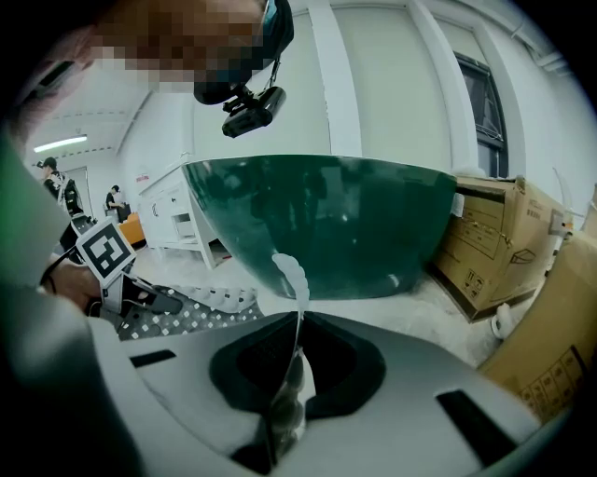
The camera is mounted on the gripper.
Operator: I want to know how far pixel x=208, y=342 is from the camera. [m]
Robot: 0.052 metres
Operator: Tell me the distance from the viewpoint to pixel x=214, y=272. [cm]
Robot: 72.6 centimetres
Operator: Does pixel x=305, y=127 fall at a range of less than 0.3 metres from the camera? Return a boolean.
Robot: false
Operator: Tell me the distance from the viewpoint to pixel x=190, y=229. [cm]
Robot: 85.1 centimetres
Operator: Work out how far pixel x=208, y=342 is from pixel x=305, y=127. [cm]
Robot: 97.3 centimetres
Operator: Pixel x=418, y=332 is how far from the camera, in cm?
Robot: 29.6 centimetres
